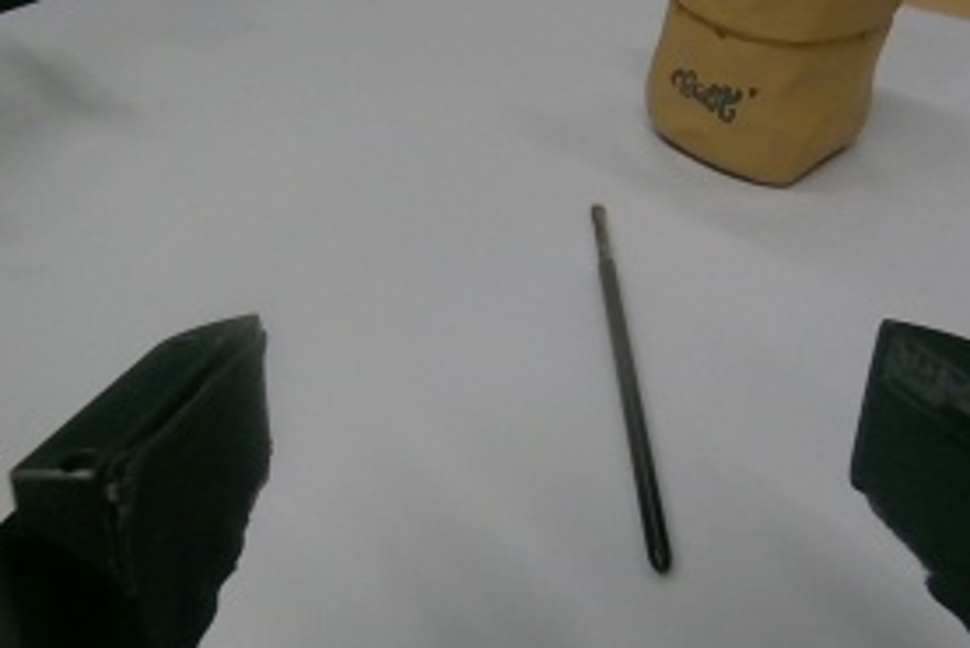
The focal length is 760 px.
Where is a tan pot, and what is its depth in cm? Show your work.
Position in the image: (779, 22)
Opposite edges: (668, 11), (873, 71)
Apparent span = √((873 − 668)² + (71 − 11)²) = 214 px
Actual span ≈ 7.6 cm
Distance = focal length × actual span ÷ apparent span = 760 × 7.6 ÷ 214 = 27.0 cm
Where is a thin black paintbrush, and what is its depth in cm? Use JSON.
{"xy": [653, 523], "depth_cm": 19.4}
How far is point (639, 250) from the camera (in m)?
0.273
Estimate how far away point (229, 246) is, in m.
0.300
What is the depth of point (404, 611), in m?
0.186
